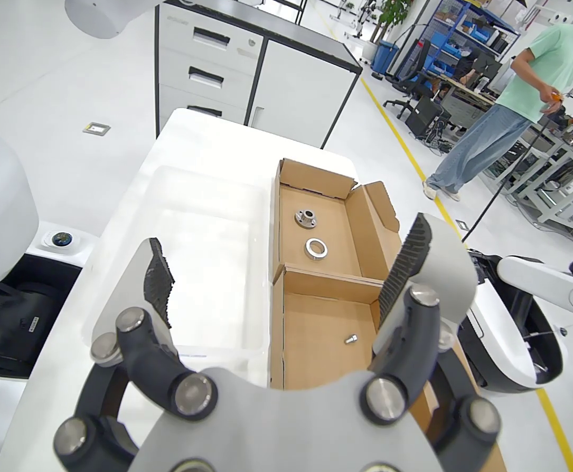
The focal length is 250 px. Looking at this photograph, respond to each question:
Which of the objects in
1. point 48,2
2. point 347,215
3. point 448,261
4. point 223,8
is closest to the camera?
point 448,261

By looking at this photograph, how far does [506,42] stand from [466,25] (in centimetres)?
85.0

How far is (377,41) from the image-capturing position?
15.222 ft

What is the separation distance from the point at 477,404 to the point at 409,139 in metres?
3.782

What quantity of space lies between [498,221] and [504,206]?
1.770ft

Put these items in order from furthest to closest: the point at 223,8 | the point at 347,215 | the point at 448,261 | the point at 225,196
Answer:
the point at 223,8, the point at 347,215, the point at 225,196, the point at 448,261

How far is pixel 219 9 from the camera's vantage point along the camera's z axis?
2.675ft

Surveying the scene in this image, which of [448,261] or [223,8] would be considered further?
[223,8]

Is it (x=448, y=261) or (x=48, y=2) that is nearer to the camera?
(x=448, y=261)

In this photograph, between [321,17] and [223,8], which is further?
[321,17]

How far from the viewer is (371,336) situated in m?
0.471

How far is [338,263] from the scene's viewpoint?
0.557 meters

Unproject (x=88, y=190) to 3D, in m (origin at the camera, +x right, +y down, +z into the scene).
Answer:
(-1.074, -0.248, 1.356)

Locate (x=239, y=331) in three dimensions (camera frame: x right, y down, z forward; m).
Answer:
(-0.076, 0.147, 0.402)

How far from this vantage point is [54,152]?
1436mm

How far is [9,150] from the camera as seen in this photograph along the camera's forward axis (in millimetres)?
353

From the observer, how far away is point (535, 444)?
3.876 ft

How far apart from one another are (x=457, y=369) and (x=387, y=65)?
590.8cm

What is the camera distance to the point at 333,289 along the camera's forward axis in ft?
1.539

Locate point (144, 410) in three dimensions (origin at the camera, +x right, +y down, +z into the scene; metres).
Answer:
(-0.171, 0.208, 0.307)

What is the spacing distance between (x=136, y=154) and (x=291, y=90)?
1.184m

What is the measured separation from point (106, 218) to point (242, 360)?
1.268m

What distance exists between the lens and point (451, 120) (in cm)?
342.6
